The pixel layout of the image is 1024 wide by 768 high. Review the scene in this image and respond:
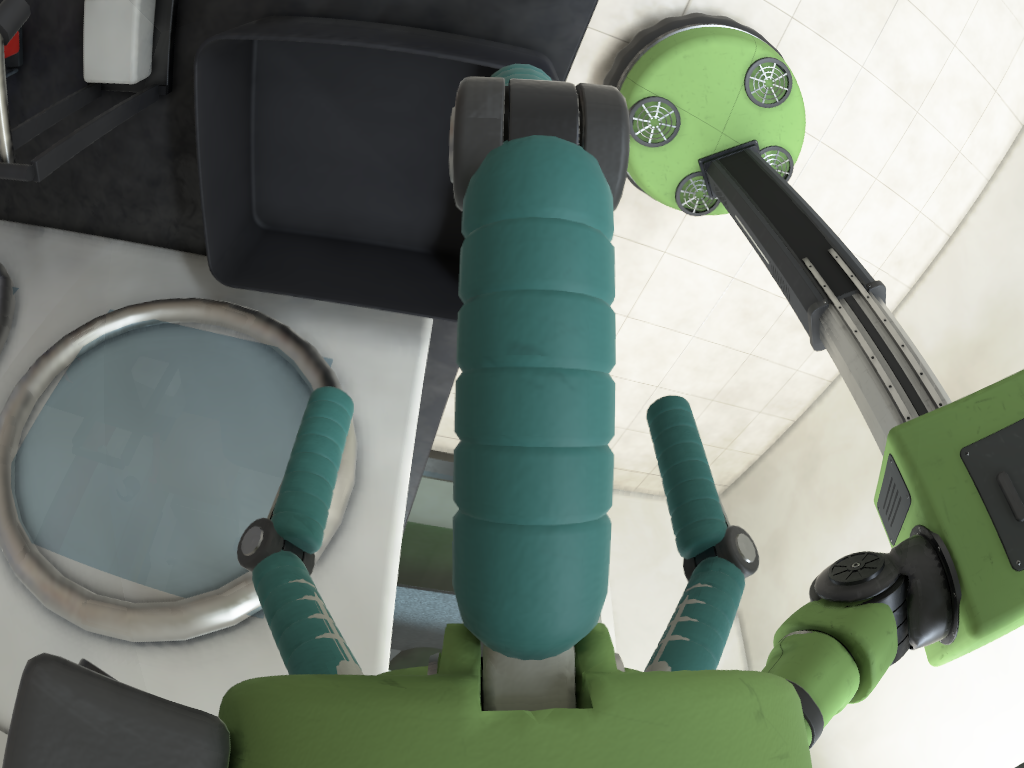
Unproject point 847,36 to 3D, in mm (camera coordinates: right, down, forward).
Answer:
(1004, -1040, 1080)

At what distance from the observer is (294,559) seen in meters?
0.109

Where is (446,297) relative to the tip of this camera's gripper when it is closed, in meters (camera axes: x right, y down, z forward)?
(-0.078, -0.091, 0.494)

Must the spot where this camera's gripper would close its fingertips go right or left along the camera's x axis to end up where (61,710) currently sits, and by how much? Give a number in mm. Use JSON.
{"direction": "left", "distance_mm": 38}

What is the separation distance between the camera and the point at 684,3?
1087mm

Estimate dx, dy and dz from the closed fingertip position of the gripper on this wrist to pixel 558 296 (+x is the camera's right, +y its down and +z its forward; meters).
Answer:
(0.005, 0.008, -0.091)

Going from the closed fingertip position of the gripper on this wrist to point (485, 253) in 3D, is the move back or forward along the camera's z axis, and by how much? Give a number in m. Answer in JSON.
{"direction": "back", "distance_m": 0.089}

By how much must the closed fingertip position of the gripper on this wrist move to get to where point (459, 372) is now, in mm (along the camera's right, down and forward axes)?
(-211, -32, 1963)

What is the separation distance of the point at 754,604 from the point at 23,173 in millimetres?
2928

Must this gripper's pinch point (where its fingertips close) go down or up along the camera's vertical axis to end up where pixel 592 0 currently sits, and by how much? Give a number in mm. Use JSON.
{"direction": "up", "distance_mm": 399}

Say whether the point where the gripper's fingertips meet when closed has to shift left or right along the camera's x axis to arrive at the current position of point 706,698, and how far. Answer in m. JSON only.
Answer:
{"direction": "right", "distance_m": 0.018}

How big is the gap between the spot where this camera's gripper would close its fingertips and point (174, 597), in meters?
0.429

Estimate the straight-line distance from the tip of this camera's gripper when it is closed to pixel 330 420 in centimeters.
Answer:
5.4

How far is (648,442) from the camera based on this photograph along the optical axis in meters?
2.444

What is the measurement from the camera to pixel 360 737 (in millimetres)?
33

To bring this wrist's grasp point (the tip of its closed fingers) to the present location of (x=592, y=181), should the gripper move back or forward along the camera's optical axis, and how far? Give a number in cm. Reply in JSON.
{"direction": "back", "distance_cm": 8.9}

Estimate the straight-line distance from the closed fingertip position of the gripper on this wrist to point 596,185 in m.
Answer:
0.089

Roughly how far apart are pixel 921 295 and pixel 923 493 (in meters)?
1.944

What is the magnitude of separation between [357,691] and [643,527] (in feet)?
9.090

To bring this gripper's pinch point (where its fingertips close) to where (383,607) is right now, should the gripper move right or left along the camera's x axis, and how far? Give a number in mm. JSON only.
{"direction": "left", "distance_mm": 115}
